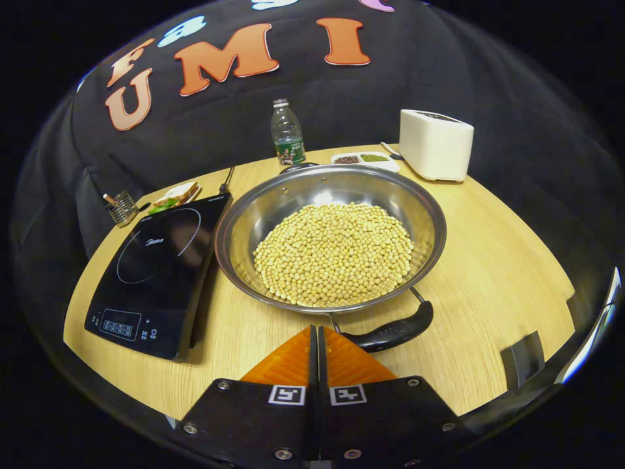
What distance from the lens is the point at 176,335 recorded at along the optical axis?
140mm

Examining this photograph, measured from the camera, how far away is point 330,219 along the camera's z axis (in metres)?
0.285

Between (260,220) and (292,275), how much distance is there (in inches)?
4.26

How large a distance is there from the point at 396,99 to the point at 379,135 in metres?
0.182

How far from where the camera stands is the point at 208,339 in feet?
0.591

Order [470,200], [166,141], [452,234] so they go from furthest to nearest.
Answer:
[166,141] → [470,200] → [452,234]

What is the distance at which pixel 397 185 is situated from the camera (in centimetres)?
25.7

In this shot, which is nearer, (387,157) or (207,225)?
(207,225)

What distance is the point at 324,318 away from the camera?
192mm

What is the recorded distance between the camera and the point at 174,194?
0.443 metres

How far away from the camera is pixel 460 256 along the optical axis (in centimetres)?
22.5

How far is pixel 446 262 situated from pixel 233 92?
767 millimetres

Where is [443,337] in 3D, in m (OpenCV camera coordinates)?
(0.128, 0.113, 0.150)

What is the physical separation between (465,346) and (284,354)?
17.6 cm

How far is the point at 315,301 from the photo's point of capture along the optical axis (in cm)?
19.5

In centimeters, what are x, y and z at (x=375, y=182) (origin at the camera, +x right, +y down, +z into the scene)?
(9.0, -8.6, 28.2)

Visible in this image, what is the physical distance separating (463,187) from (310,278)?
0.396 metres

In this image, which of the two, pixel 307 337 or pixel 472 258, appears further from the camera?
pixel 472 258

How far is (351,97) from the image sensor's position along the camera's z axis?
55.8 centimetres

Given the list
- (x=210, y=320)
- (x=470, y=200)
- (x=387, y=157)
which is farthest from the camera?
(x=387, y=157)

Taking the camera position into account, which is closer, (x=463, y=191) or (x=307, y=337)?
(x=307, y=337)

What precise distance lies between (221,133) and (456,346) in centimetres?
83.2

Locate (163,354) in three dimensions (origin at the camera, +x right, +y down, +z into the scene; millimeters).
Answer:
(-135, 120, 120)
